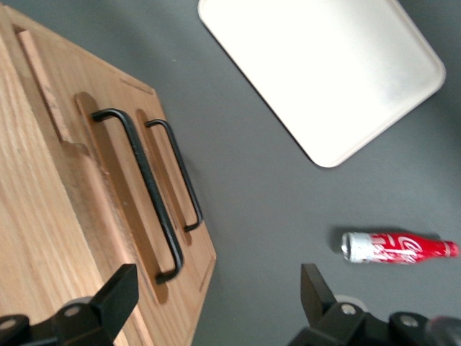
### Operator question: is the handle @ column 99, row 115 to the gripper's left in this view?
yes

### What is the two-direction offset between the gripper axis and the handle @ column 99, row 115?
left: 108 mm / up: 92 mm

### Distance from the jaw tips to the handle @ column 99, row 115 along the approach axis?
98 mm

